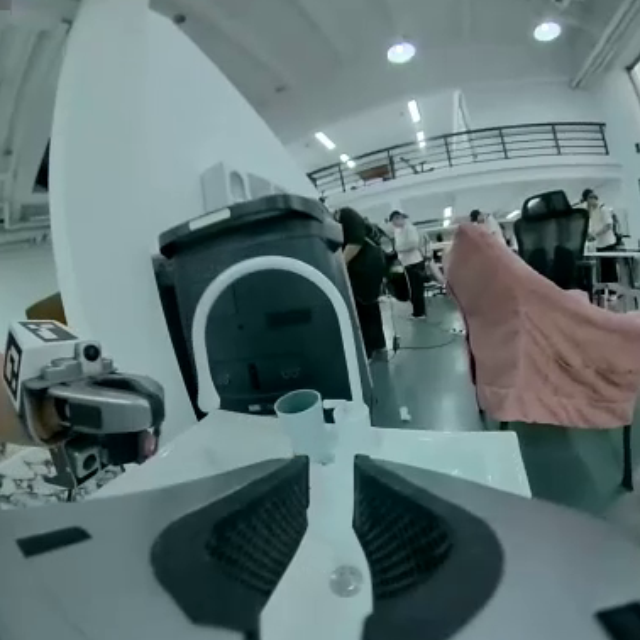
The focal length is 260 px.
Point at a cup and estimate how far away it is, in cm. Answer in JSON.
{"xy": [303, 422], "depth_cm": 40.1}
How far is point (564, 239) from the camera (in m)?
1.220
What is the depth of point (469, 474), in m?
0.324
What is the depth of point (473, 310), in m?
0.777
